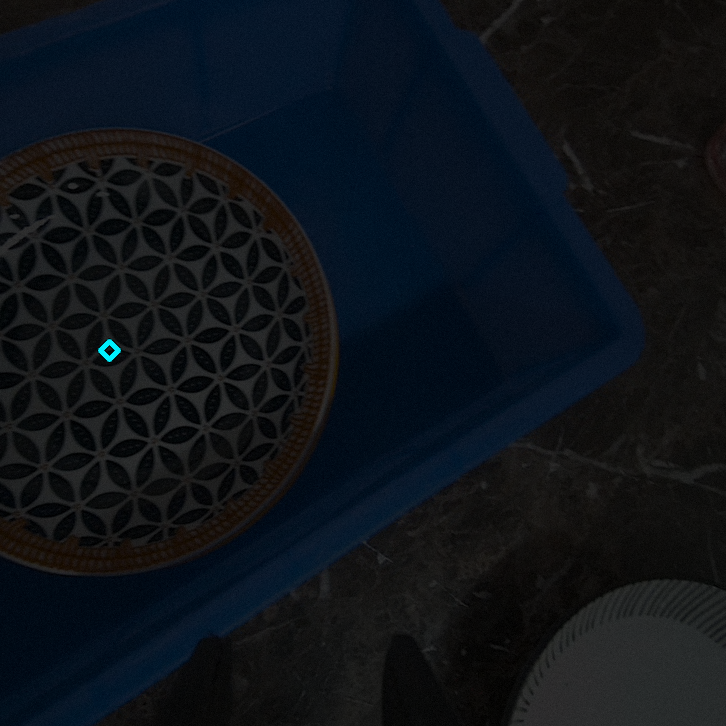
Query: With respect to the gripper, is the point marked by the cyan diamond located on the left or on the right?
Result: left
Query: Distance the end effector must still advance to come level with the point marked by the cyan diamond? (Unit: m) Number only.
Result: 0.18
